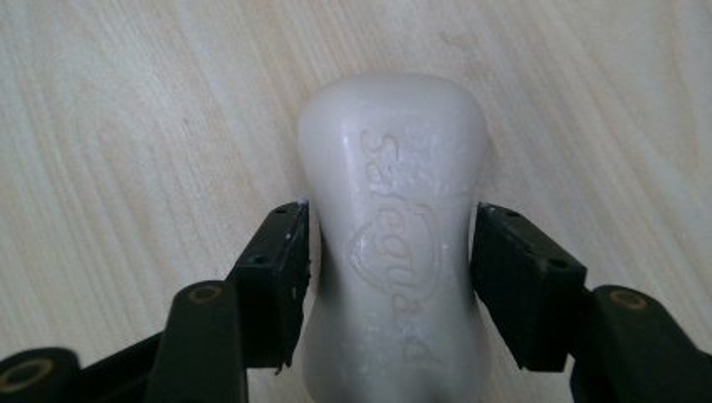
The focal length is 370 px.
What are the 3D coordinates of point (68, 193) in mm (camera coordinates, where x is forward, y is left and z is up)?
(115, 91, 2)

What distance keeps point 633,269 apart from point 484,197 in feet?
0.178

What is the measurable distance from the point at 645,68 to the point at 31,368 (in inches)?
6.68

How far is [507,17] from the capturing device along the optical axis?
4.63 inches

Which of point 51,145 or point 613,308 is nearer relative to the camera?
point 613,308

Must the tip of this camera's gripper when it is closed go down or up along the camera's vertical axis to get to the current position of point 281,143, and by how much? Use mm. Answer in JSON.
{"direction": "up", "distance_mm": 25}

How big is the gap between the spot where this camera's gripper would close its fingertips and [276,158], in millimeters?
40

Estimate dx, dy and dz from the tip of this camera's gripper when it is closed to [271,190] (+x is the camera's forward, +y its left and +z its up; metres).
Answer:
(0.004, 0.036, 0.010)

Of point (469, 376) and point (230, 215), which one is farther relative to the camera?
point (230, 215)

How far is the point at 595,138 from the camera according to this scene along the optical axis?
0.118m

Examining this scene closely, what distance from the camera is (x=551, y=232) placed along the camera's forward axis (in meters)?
0.117

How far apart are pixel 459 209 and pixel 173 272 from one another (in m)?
0.091

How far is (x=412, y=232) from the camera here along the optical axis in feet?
0.245

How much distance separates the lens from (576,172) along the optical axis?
117mm

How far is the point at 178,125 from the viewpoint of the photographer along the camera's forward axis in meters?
0.116

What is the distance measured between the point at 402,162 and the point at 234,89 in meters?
0.069

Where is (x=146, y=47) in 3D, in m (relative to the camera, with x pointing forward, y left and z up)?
(0.115, 0.066, 0.049)

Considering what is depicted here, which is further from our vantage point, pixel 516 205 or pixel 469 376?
pixel 516 205

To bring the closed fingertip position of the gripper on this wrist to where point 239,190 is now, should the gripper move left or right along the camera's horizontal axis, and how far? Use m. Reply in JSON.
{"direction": "left", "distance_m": 0.046}

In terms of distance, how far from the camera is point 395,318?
7.3 centimetres

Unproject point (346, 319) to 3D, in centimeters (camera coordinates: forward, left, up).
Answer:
(7.5, 0.2, -2.4)

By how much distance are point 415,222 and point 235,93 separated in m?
0.076

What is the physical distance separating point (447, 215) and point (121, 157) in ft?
0.336

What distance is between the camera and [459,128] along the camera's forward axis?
0.078 metres

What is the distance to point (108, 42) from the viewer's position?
0.378 feet
